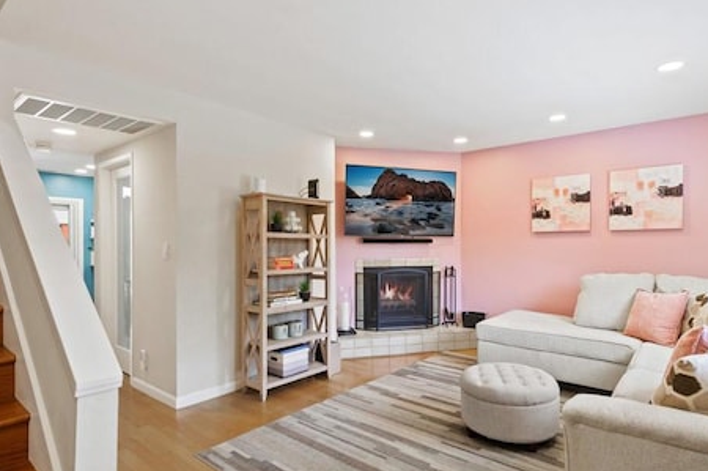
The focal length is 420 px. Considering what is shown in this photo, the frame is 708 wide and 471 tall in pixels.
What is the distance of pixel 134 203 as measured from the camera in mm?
3772

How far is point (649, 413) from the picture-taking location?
131 centimetres

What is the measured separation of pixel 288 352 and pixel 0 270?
2.07m

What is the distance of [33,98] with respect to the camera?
2837mm

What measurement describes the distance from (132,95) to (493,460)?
3.39m

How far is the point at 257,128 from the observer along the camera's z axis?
12.7ft

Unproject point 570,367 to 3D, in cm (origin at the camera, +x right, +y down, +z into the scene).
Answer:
(182, 112, 330)

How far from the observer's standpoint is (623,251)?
160 inches

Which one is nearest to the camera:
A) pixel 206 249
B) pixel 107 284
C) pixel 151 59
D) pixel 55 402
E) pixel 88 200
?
pixel 55 402

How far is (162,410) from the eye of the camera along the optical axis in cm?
316

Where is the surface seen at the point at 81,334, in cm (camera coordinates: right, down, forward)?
(-94, 35, 147)

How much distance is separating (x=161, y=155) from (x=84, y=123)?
1.83 feet

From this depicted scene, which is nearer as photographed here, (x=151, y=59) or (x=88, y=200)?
(x=151, y=59)

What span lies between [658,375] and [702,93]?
2322 millimetres

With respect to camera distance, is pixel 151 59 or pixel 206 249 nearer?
pixel 151 59

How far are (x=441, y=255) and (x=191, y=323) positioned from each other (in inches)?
122

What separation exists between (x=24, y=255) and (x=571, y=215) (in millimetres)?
4538

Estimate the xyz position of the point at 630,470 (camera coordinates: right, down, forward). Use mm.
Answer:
(930, 789, 1281)

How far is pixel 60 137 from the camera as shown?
12.9ft

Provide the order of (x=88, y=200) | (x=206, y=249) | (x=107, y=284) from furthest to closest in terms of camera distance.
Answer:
(x=88, y=200)
(x=107, y=284)
(x=206, y=249)

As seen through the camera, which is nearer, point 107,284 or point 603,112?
point 603,112

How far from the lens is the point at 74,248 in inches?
236

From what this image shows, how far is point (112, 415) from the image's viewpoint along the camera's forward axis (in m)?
1.40
